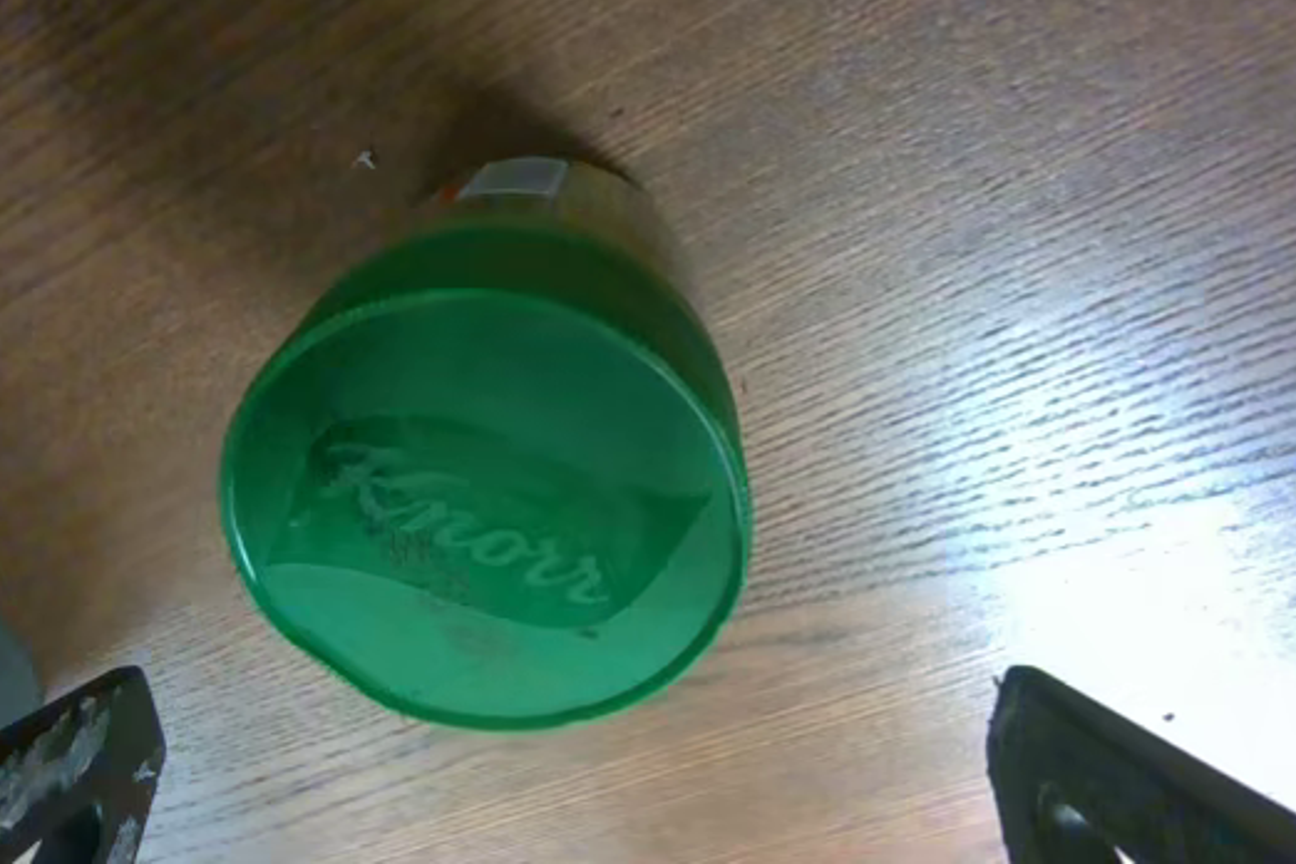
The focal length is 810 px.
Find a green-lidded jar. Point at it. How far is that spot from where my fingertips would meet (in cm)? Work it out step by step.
Where the fingertips would meet: pixel (579, 710), depth ~ 9.5 cm
Green-lidded jar: pixel (485, 482), depth ~ 9.6 cm
Forward = object depth - fingertip depth = 9.6 - 9.5 = 0.1 cm
Right of the fingertips ~ -1.1 cm
Down from the fingertips ~ -2.7 cm
Distance = sqrt(forward**2 + right**2 + down**2) = sqrt(0.1**2 + (-1.1)**2 + (-2.7)**2) = 2.9 cm
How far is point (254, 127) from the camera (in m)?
0.159
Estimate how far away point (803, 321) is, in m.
0.172
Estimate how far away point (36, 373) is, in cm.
18.6
